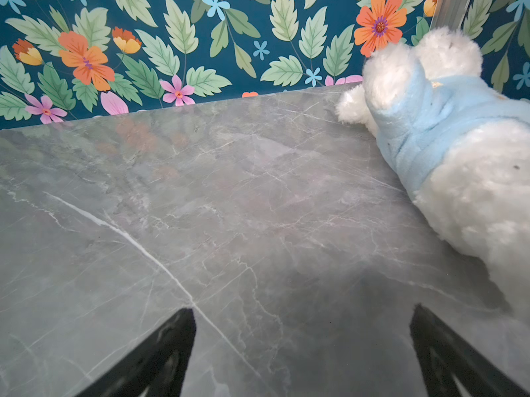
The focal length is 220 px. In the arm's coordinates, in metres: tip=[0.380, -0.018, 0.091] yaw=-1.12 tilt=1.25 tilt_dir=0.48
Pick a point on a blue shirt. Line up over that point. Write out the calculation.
Blue shirt: at (444, 106)
Spot straight below the gripper: (304, 362)
Gap right in the picture ~ 0.108 m
Gap up in the picture ~ 0.122 m
Picture right, in the arm's axes = (cos(yaw), sin(yaw)) = (cos(-1.12), sin(-1.12)) = (0.436, -0.900)
Picture up, in the arm's axes = (-sin(yaw), cos(yaw)) = (0.900, 0.436)
Move = gap right * picture right + gap up * picture up = 0.108 * (0.436, -0.900) + 0.122 * (0.900, 0.436) = (0.157, -0.044) m
New position = tip + move = (0.380, -0.018) + (0.157, -0.044) = (0.537, -0.062) m
Length of the move = sqrt(0.157**2 + (-0.044)**2) = 0.163 m
Lined up to begin with (within 0.02 m)? 0.163 >= 0.02, so no
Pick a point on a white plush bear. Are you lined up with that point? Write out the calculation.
White plush bear: at (499, 195)
Spot straight below the gripper: (304, 362)
Gap right in the picture ~ 0.110 m
Gap up in the picture ~ 0.052 m
Picture right, in the arm's axes = (cos(yaw), sin(yaw)) = (cos(-1.12), sin(-1.12)) = (0.436, -0.900)
Picture up, in the arm's axes = (-sin(yaw), cos(yaw)) = (0.900, 0.436)
Move = gap right * picture right + gap up * picture up = 0.110 * (0.436, -0.900) + 0.052 * (0.900, 0.436) = (0.095, -0.076) m
New position = tip + move = (0.380, -0.018) + (0.095, -0.076) = (0.475, -0.094) m
Length of the move = sqrt(0.095**2 + (-0.076)**2) = 0.122 m
Lined up (within 0.02 m)? 0.122 >= 0.02, so no
